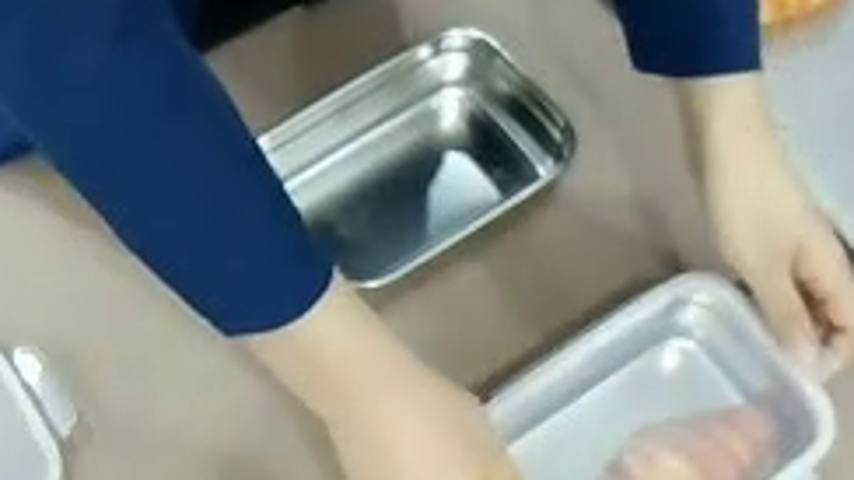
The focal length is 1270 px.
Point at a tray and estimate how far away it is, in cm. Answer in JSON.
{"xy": [411, 155], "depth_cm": 81.9}
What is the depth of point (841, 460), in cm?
71.4
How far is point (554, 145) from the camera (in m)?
0.78
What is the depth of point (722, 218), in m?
0.67
